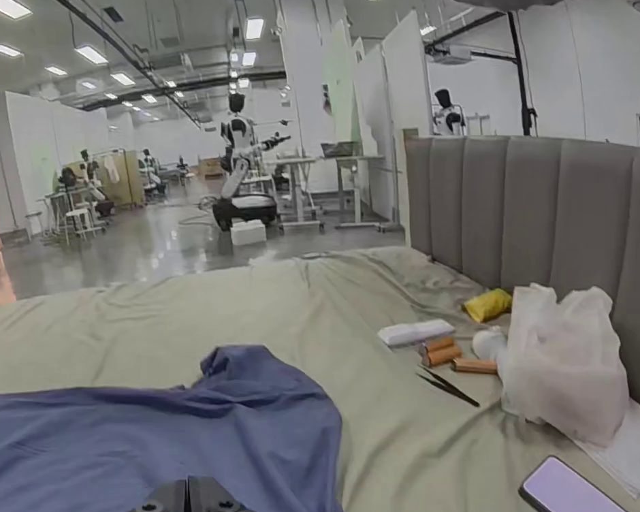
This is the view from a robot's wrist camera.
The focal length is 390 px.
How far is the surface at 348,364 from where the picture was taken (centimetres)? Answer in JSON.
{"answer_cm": 62.5}
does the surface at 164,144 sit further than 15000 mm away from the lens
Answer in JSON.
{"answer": false}
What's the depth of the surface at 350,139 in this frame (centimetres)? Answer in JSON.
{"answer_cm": 396.3}
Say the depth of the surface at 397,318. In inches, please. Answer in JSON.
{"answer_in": 30.7}
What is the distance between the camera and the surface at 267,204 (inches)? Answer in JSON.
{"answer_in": 166.3}
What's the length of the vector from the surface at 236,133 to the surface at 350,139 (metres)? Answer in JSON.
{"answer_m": 1.219}
